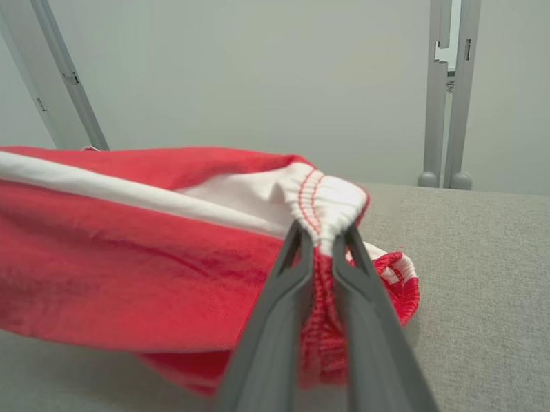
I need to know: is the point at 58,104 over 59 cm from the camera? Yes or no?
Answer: yes
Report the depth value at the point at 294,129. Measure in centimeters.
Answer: 79.5 cm
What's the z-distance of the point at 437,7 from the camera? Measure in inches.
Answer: 21.6 in
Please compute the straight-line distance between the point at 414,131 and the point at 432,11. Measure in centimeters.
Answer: 22.1 cm
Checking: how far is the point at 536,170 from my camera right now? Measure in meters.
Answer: 0.600 m
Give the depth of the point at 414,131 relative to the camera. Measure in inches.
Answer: 26.4 in
